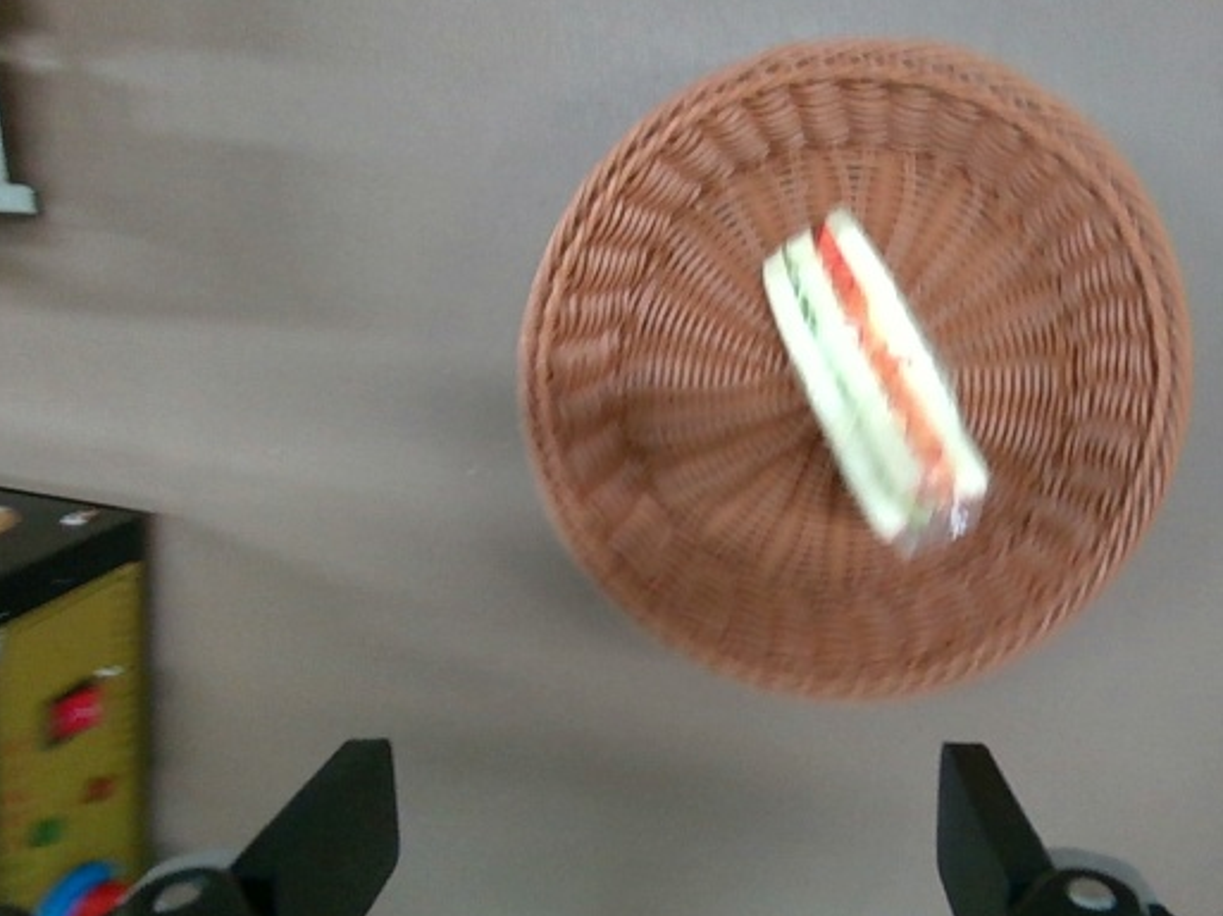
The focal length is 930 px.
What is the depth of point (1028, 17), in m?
0.42
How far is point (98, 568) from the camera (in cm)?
45.3
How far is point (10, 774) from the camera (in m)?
0.42
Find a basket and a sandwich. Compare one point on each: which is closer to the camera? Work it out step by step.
Basket: at (666, 518), depth ≈ 46.7 cm
Sandwich: at (878, 378), depth ≈ 36.5 cm
Comparison: 36.5 < 46.7
Closer: sandwich
